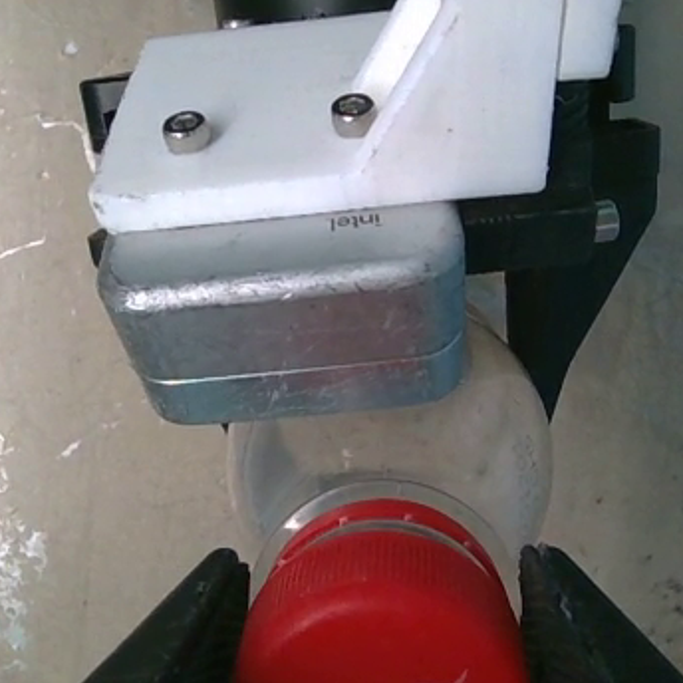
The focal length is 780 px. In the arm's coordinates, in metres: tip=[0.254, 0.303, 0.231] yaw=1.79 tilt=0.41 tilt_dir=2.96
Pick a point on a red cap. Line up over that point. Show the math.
Red cap: at (382, 682)
Spot straight below the gripper: (383, 582)
Offset right in the image ≈ -0.003 m
Offset up in the image ≈ -0.001 m
Image right, in the arm's axes = (cos(yaw), sin(yaw)) = (cos(1.79), sin(1.79)) = (-0.217, 0.976)
Image up, in the arm's axes = (-sin(yaw), cos(yaw)) = (-0.976, -0.217)
Move = offset right × image right + offset up × image up = -0.003 × (-0.217, 0.976) + (-0.001) × (-0.976, -0.217) = (0.002, -0.003) m
Goal = tip + move = (0.254, 0.303) + (0.002, -0.003) = (0.256, 0.300) m
Length of the move = √(0.002² + (-0.003)²) = 0.004 m
Lined up to begin with (within 0.02 m)? 0.004 < 0.02, so yes
